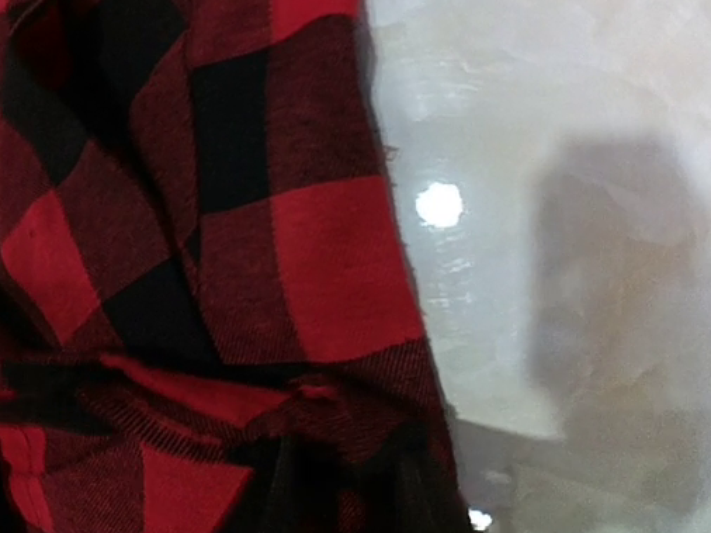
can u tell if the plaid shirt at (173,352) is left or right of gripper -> left
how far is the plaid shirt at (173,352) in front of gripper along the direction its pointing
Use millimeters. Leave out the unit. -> 24
